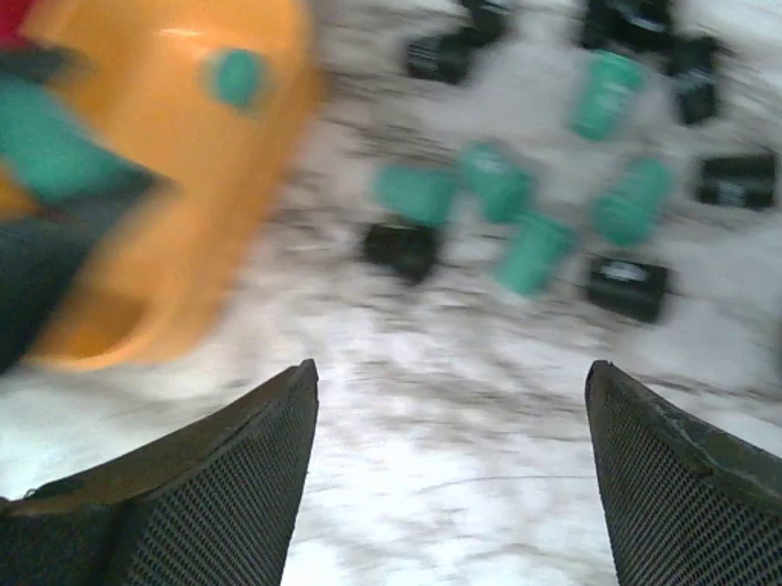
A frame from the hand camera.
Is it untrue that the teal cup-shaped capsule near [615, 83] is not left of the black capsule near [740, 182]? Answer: yes
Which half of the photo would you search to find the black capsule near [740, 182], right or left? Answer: right
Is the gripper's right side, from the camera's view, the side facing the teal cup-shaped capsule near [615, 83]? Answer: yes
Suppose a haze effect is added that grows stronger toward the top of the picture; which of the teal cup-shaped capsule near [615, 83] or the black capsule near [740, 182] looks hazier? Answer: the teal cup-shaped capsule
